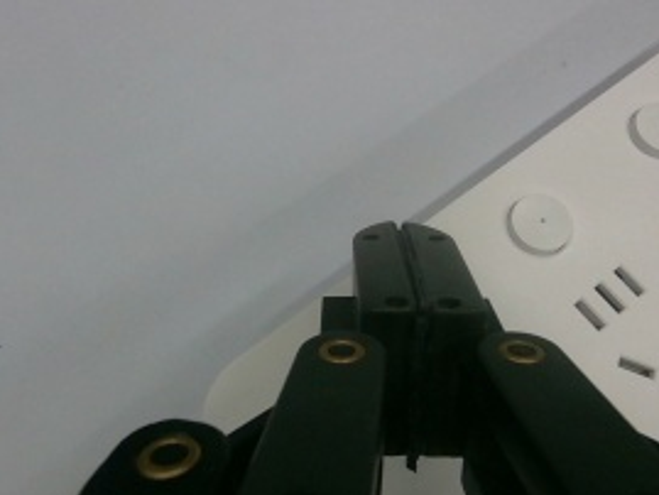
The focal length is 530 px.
Q: Edge to edge, how wide is the round button at <537, 214>?
A: 14 mm
Q: How far does the round button at <537, 214> lie from the point of view of this shot?
A: 121 mm
